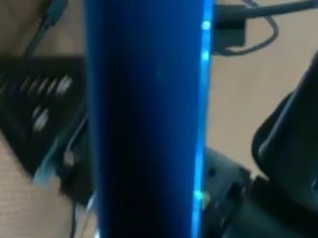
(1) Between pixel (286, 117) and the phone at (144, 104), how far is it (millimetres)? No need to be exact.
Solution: 196
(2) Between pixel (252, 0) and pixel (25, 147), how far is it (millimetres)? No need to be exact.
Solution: 774
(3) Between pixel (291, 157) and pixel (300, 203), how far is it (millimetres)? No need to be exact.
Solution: 21
